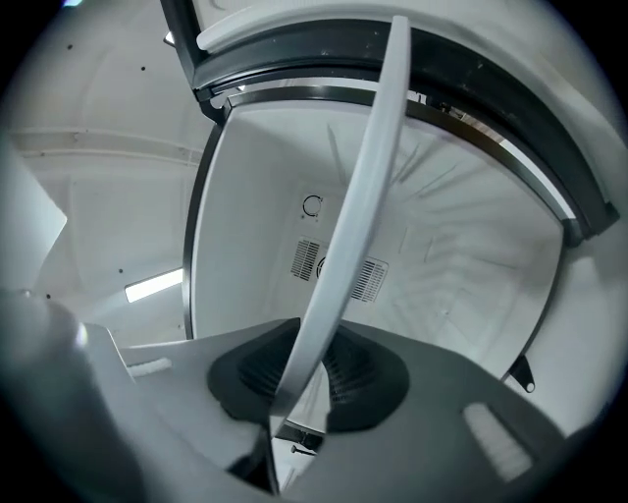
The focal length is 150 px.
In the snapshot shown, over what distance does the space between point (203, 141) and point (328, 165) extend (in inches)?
111.71

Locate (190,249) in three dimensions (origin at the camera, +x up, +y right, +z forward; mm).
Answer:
(0, -145, 147)

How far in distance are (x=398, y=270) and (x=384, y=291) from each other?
0.05m

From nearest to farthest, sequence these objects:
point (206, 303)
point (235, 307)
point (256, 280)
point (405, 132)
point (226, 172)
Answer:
point (405, 132), point (226, 172), point (206, 303), point (235, 307), point (256, 280)

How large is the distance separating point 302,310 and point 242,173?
0.31 m

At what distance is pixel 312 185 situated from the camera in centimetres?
30.5

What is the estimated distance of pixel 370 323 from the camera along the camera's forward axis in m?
0.31

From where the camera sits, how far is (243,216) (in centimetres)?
19.7

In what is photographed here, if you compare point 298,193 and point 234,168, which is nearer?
point 234,168

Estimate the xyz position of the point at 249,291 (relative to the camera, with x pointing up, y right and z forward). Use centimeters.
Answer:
(-8.3, -12.4, 27.2)

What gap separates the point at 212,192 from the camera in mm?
139

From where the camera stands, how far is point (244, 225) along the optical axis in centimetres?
20.5

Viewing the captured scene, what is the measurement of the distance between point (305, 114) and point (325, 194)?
199 mm

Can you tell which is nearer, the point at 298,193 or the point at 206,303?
the point at 206,303

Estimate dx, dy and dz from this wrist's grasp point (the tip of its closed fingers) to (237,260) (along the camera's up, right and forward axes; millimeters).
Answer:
(35, -110, 109)

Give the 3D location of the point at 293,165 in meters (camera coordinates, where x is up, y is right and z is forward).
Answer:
(0.145, -0.034, 0.236)

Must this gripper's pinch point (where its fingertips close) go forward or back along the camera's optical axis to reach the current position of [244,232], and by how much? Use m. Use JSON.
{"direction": "forward", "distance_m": 0.105}

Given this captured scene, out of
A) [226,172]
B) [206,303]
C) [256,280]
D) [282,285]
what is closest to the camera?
[226,172]

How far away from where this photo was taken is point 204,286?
0.17 m

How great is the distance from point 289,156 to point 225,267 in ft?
0.62

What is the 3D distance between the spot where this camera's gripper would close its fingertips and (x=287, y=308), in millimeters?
267

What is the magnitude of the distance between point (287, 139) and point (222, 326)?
300mm

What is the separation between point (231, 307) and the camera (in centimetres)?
22.7

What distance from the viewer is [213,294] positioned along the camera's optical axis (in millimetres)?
183

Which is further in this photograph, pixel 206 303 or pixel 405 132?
pixel 206 303

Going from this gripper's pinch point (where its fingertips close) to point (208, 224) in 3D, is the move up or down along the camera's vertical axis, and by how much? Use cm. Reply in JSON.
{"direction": "up", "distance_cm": 8.1}

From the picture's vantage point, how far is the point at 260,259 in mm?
277
